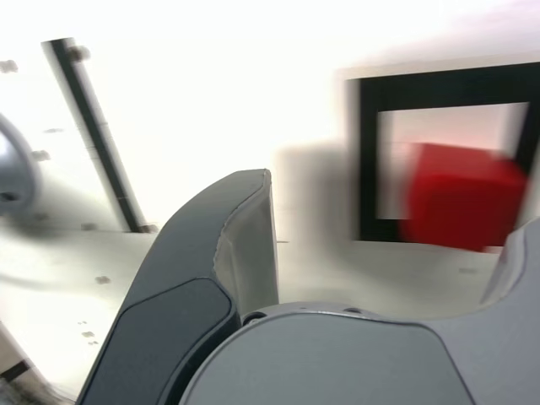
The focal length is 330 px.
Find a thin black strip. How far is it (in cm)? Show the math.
Location: (79, 90)
Edges: (58, 40), (141, 231)
Span in pixels = √((141 - 58)² + (231 - 40)²) = 208 px
True span ≈ 14.7 cm
Distance = focal length · true span / span in pixels = 330 · 14.7 / 208 = 23.3 cm
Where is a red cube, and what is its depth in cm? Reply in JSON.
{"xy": [464, 197], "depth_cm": 15.4}
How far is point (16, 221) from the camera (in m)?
0.317
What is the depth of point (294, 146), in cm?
20.3
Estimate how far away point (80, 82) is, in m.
0.219
